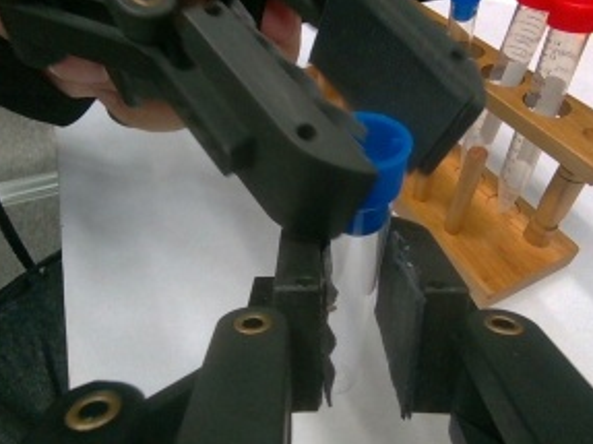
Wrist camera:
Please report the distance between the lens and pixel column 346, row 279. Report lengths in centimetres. 8.9cm.
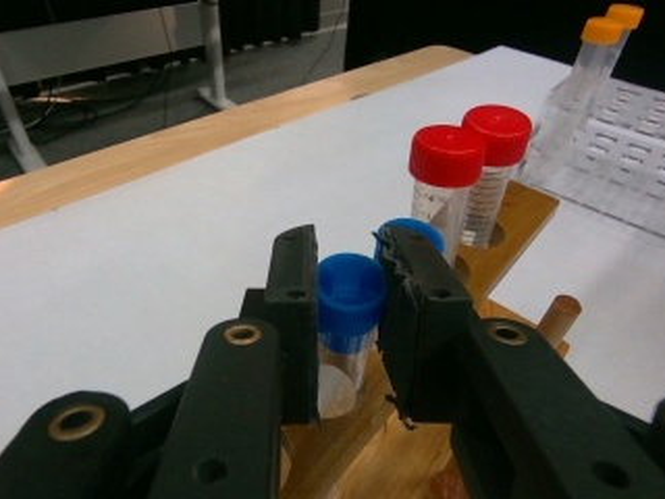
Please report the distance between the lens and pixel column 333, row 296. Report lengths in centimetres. 9.7cm.
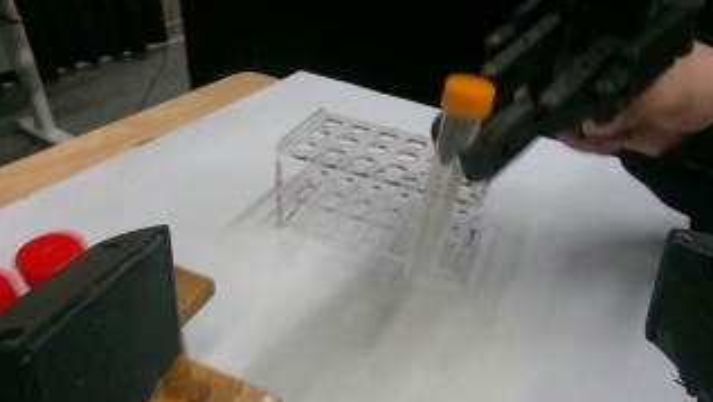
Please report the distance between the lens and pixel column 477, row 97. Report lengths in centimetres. 20.2cm.
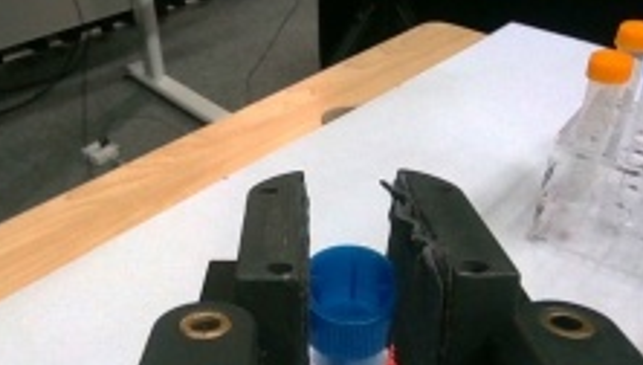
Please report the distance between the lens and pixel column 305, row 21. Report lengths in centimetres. 234.6cm.
